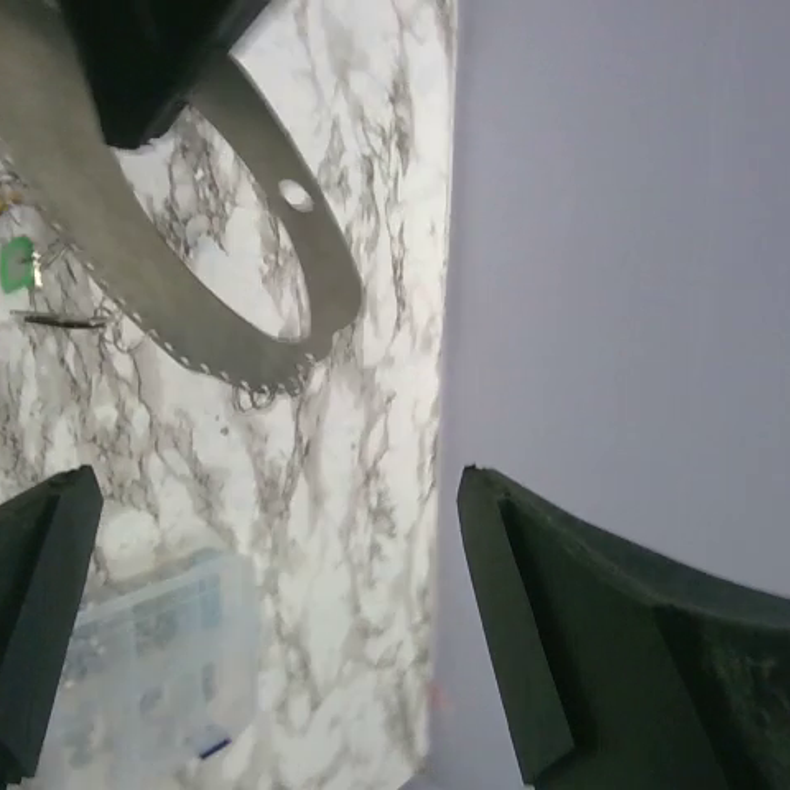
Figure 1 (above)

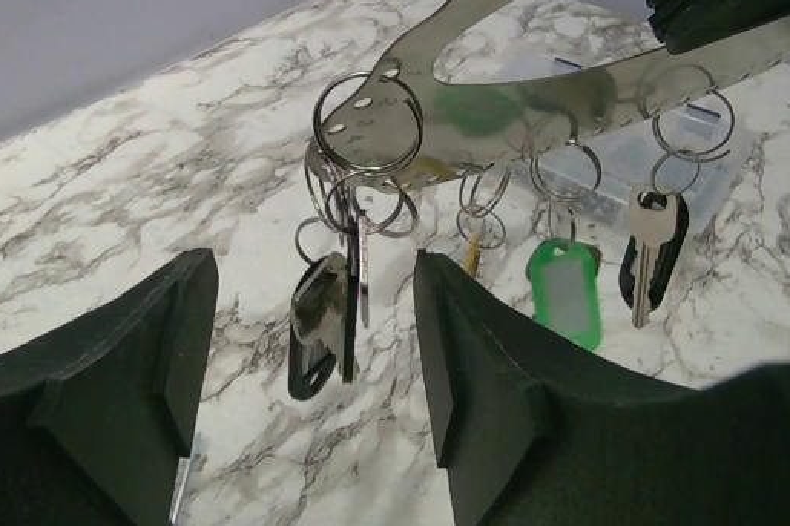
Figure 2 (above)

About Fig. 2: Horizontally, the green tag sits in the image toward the right.
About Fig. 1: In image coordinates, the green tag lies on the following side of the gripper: left.
